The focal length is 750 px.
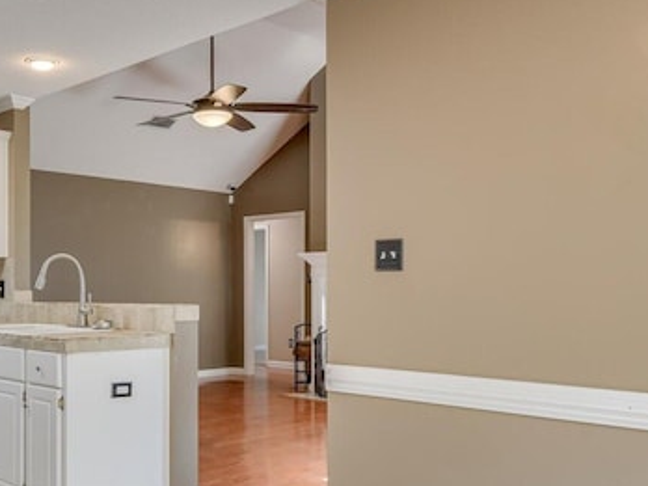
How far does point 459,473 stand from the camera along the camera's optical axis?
9.00 feet

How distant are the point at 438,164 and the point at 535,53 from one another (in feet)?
1.62

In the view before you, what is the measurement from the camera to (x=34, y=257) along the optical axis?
24.6ft

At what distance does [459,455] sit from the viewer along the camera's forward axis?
9.00 ft

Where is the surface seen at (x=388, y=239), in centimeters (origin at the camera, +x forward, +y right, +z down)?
(297, 24, -1)

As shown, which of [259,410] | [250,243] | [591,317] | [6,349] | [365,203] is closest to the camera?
[591,317]

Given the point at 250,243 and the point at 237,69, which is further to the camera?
the point at 250,243

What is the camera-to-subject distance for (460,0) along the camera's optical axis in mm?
2807

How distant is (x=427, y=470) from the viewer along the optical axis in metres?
2.82

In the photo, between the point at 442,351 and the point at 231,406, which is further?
the point at 231,406

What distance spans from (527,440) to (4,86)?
3770 mm

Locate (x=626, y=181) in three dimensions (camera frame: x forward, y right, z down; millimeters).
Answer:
(2441, 915, -186)

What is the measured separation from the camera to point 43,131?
23.2 ft

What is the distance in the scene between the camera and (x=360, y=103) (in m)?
3.07

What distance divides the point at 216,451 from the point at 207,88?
3752 millimetres

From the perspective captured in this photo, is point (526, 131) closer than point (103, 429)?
Yes

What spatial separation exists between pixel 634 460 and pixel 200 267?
24.0ft

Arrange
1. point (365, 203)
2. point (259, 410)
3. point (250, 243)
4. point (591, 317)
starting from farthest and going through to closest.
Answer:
point (250, 243) > point (259, 410) > point (365, 203) > point (591, 317)

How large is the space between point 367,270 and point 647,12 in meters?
1.28

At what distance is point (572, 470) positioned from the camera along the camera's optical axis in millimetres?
2499

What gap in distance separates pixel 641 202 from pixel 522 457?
2.99ft

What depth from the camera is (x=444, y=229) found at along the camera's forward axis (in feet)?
9.28

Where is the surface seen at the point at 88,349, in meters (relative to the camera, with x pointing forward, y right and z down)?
(3.36, -1.09, 0.49)
